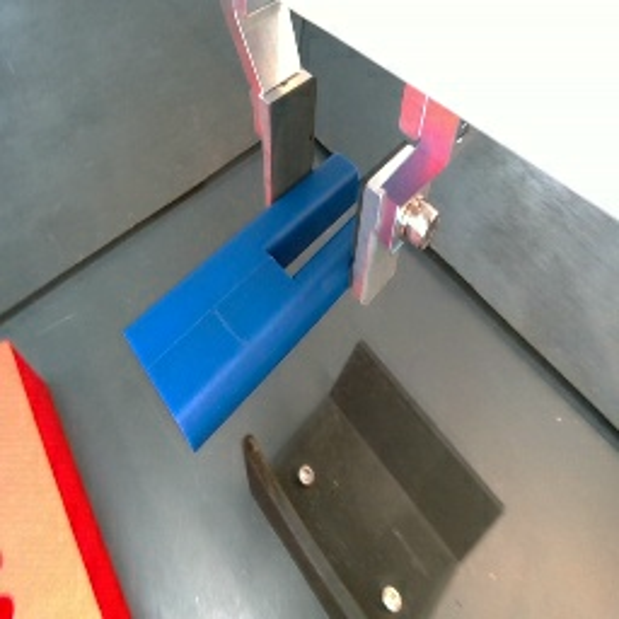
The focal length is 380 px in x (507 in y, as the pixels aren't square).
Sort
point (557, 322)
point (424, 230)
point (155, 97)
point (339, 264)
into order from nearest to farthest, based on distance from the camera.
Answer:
point (424, 230) → point (339, 264) → point (557, 322) → point (155, 97)

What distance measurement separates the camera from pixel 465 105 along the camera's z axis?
7.2 centimetres

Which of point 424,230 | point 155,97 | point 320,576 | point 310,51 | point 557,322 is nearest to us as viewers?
point 424,230

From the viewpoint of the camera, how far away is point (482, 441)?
0.283 metres

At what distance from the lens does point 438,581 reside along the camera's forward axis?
0.773 ft

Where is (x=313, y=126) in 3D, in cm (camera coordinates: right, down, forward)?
(0.4, -5.4, 14.7)

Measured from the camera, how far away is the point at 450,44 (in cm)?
7.1

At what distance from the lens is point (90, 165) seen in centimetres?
31.9

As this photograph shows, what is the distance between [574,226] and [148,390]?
1.132 ft

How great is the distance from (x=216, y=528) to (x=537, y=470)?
233 millimetres

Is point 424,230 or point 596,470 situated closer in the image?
point 424,230

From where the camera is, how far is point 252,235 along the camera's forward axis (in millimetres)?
141

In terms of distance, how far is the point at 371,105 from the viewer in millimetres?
377

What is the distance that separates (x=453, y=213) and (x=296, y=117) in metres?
0.244

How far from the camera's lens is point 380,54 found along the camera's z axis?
0.083m

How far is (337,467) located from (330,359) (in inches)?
2.69

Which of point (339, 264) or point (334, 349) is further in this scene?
point (334, 349)

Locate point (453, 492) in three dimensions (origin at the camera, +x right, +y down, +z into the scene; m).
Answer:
(0.097, 0.086, 0.241)

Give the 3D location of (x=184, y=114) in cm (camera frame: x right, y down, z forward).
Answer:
(-11.1, -14.0, 35.6)

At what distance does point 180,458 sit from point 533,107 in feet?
0.849

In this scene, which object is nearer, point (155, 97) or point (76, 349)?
point (76, 349)

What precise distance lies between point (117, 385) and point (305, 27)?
33.6cm

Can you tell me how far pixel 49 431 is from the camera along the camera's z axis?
23.6 cm
